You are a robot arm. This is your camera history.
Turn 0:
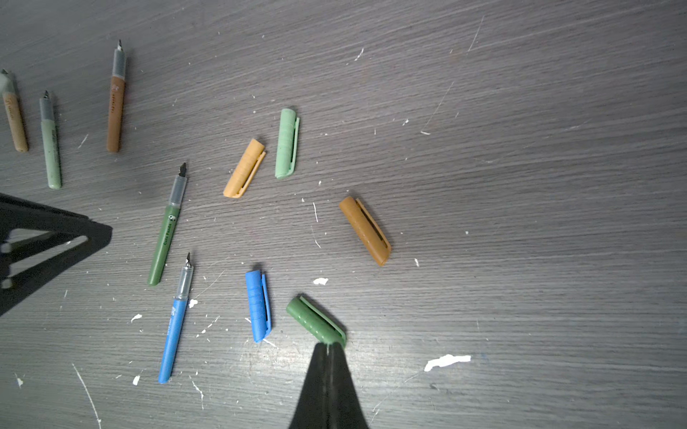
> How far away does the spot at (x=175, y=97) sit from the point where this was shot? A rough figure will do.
About 26 centimeters
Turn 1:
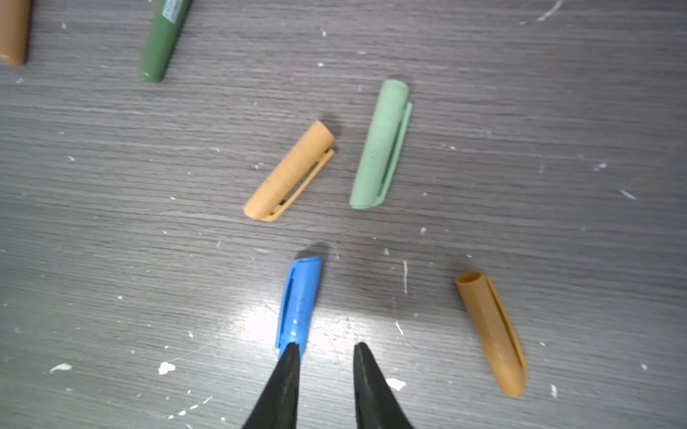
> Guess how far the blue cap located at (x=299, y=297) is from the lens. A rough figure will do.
About 13 centimeters
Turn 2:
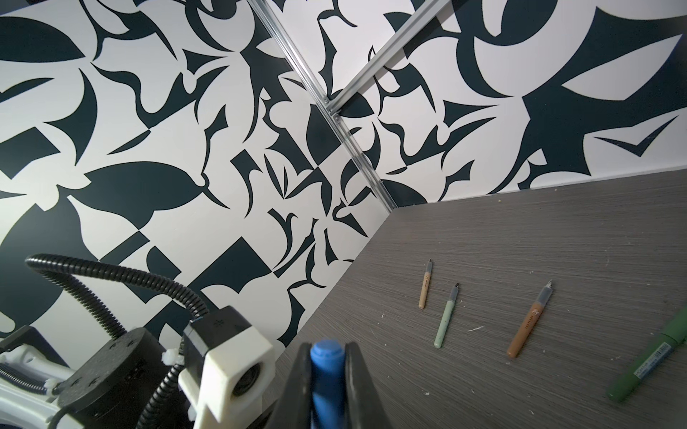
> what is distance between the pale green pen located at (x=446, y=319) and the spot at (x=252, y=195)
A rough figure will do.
About 57 centimeters
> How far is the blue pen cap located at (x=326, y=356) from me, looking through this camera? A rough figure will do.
About 8 centimeters
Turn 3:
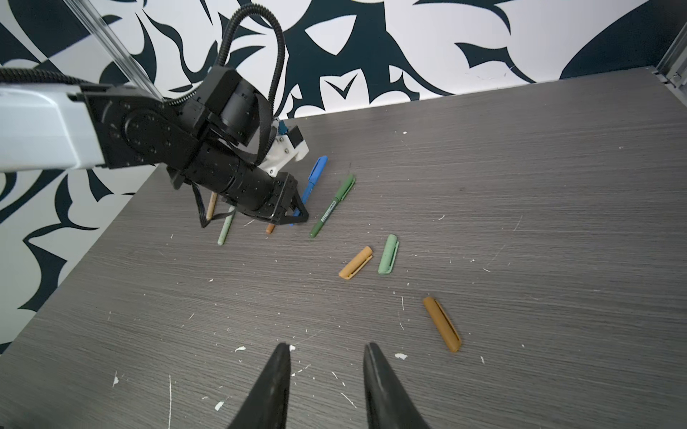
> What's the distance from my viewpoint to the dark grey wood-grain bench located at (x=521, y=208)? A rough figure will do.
About 33 centimeters
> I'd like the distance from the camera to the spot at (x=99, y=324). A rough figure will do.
About 43 centimeters
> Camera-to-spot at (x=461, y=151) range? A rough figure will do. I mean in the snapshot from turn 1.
About 12 centimeters
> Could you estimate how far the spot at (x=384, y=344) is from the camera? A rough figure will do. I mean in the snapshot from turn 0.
About 19 centimeters
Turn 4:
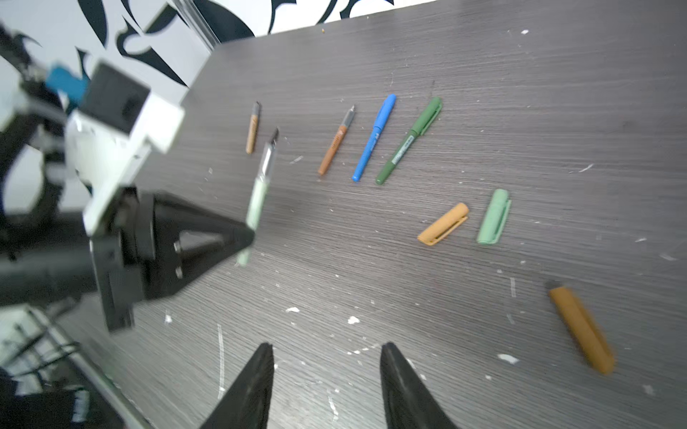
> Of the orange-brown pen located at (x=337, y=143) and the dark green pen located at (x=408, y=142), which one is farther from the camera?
The orange-brown pen
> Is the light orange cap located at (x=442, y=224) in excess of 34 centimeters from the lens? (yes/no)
No
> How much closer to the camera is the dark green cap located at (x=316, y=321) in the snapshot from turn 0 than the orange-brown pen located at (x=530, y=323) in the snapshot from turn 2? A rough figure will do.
12 centimeters
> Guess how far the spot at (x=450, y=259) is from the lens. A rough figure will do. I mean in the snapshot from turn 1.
About 13 centimeters
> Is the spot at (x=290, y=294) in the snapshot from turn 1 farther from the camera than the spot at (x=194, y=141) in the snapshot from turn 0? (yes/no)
No
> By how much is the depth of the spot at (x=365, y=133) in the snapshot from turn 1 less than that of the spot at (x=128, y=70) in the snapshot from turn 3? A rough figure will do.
57 centimeters
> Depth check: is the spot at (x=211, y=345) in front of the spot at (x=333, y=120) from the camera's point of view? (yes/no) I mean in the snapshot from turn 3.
Yes
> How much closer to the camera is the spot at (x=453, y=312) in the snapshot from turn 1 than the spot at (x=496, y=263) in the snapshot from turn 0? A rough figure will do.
5 centimeters
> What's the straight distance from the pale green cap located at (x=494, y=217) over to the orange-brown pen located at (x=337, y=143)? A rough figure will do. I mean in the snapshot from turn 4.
About 22 centimeters
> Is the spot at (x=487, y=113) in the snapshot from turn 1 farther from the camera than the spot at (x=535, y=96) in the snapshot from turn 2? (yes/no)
No
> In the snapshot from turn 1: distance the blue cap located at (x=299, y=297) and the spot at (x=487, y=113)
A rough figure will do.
About 13 centimeters
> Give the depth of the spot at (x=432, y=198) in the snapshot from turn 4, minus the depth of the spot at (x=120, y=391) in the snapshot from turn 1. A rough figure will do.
13 centimeters
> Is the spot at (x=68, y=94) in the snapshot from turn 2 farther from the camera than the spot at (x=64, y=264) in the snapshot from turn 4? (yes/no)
Yes
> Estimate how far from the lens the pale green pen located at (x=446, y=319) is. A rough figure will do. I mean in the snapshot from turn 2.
About 40 centimeters
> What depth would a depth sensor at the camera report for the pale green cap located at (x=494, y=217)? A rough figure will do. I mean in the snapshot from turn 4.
About 24 centimeters
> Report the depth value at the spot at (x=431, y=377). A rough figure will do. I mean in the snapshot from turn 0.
About 18 centimeters
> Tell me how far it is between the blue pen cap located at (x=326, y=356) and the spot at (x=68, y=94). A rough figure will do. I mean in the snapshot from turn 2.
About 80 centimeters
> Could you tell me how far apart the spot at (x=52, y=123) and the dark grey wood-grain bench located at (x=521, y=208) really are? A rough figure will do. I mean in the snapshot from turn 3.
About 50 centimeters
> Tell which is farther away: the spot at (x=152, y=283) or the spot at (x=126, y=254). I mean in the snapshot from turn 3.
The spot at (x=126, y=254)
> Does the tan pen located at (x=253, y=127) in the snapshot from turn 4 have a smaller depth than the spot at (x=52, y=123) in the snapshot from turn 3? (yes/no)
No
